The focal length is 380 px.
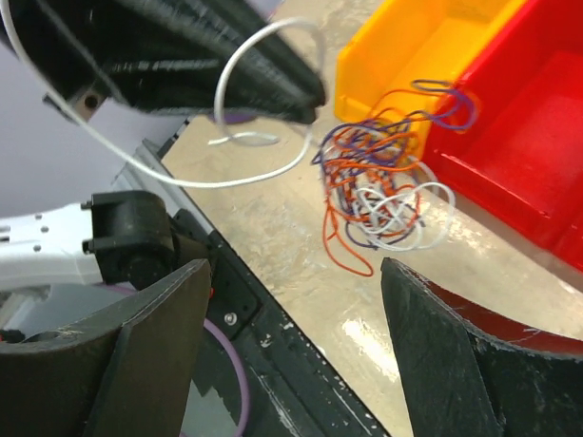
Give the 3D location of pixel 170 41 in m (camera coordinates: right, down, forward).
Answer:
(-0.038, -0.056, 0.119)

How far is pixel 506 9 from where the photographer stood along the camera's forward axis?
28.5 centimetres

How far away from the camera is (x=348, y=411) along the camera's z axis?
31.5cm

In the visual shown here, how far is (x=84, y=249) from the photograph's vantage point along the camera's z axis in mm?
319

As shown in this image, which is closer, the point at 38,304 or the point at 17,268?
the point at 17,268

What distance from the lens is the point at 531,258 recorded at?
0.28 meters

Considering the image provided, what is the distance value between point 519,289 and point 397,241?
0.10 meters

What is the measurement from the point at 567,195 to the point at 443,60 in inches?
8.44

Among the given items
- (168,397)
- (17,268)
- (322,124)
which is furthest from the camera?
(322,124)

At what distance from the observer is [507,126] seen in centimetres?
32.8

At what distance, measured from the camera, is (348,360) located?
1.093 ft

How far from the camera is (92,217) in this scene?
0.34m

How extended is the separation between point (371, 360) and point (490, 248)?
138mm

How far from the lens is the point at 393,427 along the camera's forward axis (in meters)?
0.29

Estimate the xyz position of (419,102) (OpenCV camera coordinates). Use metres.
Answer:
(0.133, -0.120, 0.384)

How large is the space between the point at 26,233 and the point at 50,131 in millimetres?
293

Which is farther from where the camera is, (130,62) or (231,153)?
(231,153)

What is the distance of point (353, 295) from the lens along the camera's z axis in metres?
0.35

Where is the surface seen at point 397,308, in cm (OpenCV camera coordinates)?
(3.5, 3.0, 12.3)

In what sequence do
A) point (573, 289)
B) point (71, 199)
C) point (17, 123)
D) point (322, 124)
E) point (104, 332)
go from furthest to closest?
1. point (71, 199)
2. point (17, 123)
3. point (322, 124)
4. point (573, 289)
5. point (104, 332)

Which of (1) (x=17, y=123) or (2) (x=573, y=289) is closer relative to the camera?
(2) (x=573, y=289)

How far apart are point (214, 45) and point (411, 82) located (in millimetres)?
330

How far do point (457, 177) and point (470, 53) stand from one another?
9.6cm
